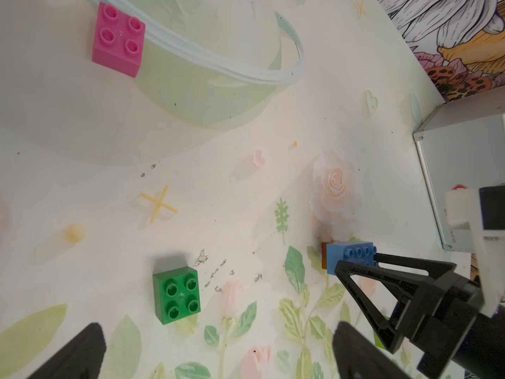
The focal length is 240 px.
Looking at the image, does the pink brick at column 119, row 32 sit to the right of the end effector? (Y/N) N
Is the dark green lego brick at column 175, row 283 on the gripper's right or left side? My answer: left.
How far forward along the gripper's pointing direction does the pink brick at column 119, row 32 sit relative to the gripper's fingertips? I need it in millimeters. 137 mm.
I'd like to know the vertical offset, gripper frame, from my fingers' line to the pink brick at column 119, row 32. I need it in millimeters. That's 113 mm up, gripper frame.
